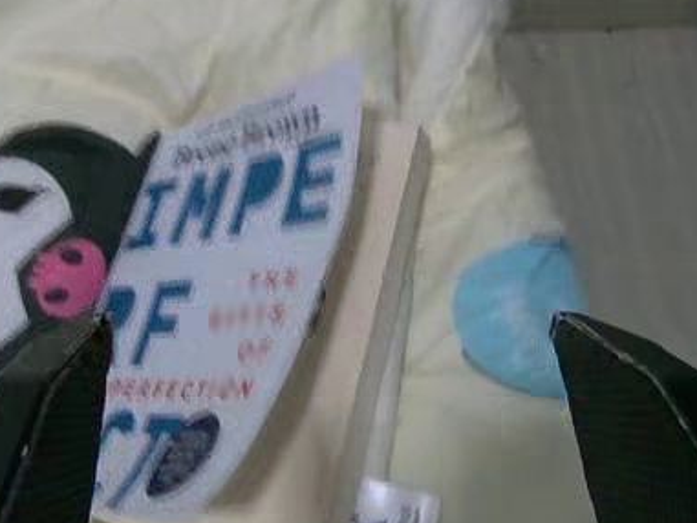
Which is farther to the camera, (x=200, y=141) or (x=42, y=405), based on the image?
(x=200, y=141)

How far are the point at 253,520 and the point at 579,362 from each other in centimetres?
18.4

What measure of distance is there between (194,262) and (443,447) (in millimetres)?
128

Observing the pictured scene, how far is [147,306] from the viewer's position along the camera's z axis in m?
0.317

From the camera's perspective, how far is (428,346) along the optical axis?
0.304 metres

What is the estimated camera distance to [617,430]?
0.099 meters

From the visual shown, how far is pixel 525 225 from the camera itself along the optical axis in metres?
0.343

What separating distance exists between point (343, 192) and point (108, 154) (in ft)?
0.477

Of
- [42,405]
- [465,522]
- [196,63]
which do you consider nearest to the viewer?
[42,405]

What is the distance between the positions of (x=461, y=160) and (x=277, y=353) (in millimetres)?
146

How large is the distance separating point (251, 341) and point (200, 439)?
4.1 centimetres

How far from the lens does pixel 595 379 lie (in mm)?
106

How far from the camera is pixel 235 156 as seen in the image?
34.0cm

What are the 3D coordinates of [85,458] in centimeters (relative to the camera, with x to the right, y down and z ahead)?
(-3.3, 2.5, 9.1)

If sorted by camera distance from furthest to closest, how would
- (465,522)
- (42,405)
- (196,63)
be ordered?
1. (196,63)
2. (465,522)
3. (42,405)

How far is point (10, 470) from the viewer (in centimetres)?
7.1

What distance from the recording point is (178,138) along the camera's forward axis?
0.370 m

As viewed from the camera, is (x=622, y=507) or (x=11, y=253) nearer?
(x=622, y=507)

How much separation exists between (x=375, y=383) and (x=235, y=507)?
0.071 meters

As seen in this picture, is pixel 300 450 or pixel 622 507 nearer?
pixel 622 507

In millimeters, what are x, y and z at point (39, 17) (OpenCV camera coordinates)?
(-179, -142, 406)

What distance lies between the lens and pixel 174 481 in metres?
0.260

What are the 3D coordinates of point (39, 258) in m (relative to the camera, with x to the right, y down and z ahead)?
(-0.148, -0.001, 0.340)
